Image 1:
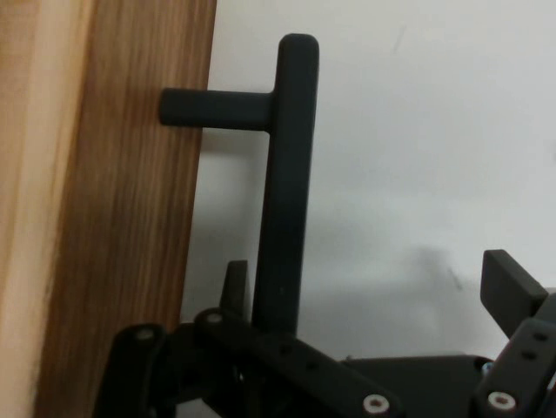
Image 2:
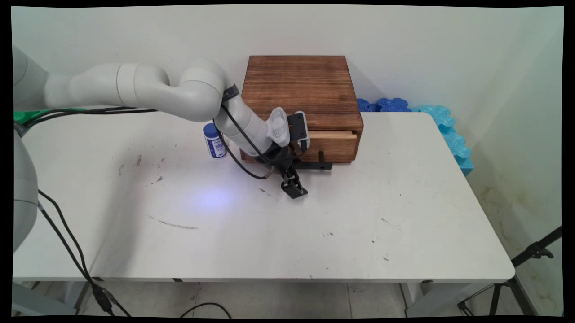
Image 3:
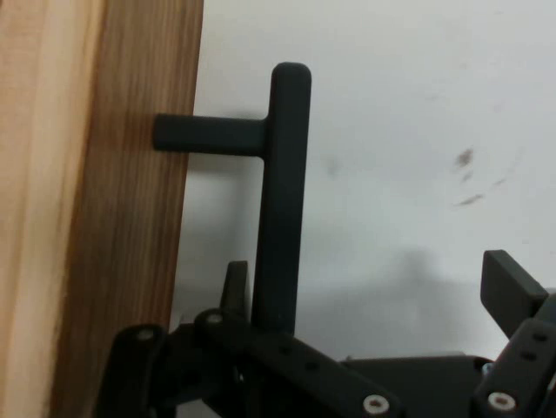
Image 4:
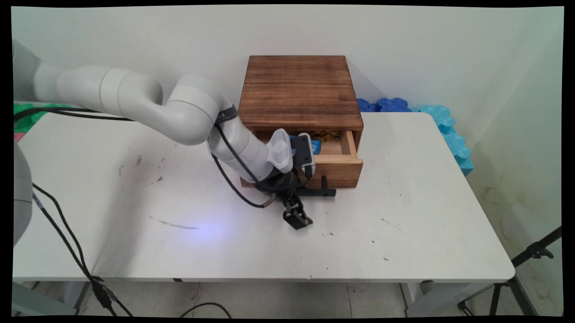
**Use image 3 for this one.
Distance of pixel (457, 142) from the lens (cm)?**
24.0

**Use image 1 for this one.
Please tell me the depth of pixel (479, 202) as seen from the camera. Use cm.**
22.5

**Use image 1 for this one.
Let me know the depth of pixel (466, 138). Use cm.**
22.9

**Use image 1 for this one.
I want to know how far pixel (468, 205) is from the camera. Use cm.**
22.5

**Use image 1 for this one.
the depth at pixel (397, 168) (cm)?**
23.0

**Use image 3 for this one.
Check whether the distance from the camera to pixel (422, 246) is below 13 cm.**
No.

